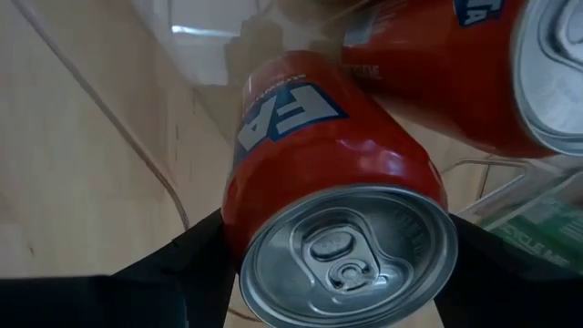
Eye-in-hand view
Compare the depth of the surface at (x=559, y=277) and the surface at (x=542, y=230); which is closer to the camera? Reply in plain English.

The surface at (x=559, y=277), I think.

Compare the depth of the surface at (x=86, y=173) and the surface at (x=281, y=166); which is closer to the camera? Reply in plain English.

The surface at (x=281, y=166), I think.

Compare the depth of the surface at (x=385, y=35) and the surface at (x=65, y=101); which is closer to the camera? Reply in plain English.

The surface at (x=385, y=35), I think.

is the surface at (x=273, y=282) closer than 2 in to the camera

no

Please compute the straight-line distance between the surface at (x=273, y=282) and the surface at (x=385, y=35). Answer in inches. Reply in plain English.

3.9 in

